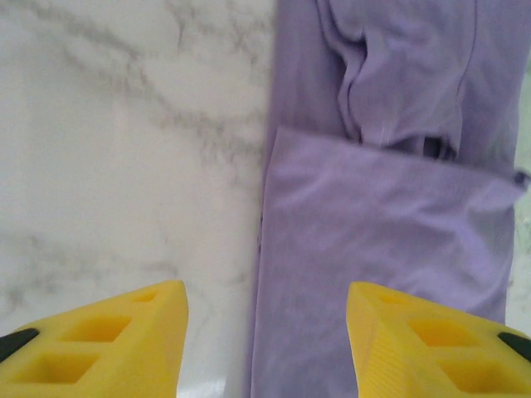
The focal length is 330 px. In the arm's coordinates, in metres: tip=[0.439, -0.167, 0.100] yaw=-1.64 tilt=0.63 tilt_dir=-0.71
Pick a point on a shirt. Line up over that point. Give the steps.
Shirt: pixel (389, 223)
Going straight down, the gripper lands at: (203, 248)
Error right in the picture ≈ 0.120 m
Error up in the picture ≈ 0.011 m
Picture right, in the arm's axes = (cos(yaw), sin(yaw)) = (cos(-1.64), sin(-1.64)) = (-0.069, -0.998)
Picture up, in the arm's axes = (-sin(yaw), cos(yaw)) = (0.998, -0.069)
Move = error right * picture right + error up * picture up = 0.120 * (-0.069, -0.998) + 0.011 * (0.998, -0.069) = (0.003, -0.121) m
Goal = tip + move = (0.439, -0.167) + (0.003, -0.121) = (0.442, -0.288) m
Distance to move = sqrt(0.003^2 + (-0.121)^2) = 0.121 m
Lined up before the move (within 0.02 m)? 0.121 >= 0.02, so no
